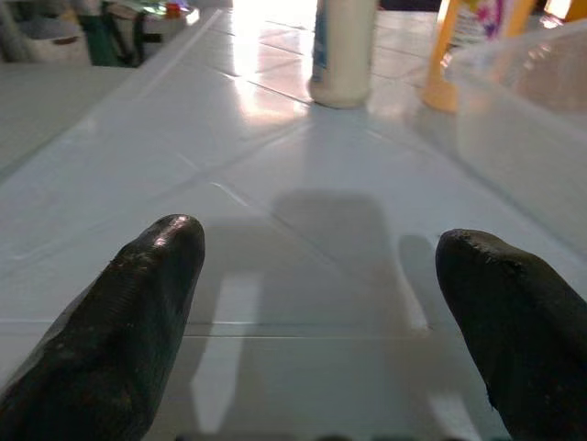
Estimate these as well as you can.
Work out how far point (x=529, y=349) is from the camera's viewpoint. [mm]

Approximately 65 millimeters

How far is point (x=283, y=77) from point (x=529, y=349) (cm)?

Approximately 32.7 centimeters

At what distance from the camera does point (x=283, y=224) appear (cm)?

Approximately 17.0 centimeters

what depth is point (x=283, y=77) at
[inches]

Approximately 13.7 inches

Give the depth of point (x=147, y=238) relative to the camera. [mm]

Approximately 83 millimeters

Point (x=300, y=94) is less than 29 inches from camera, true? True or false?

True

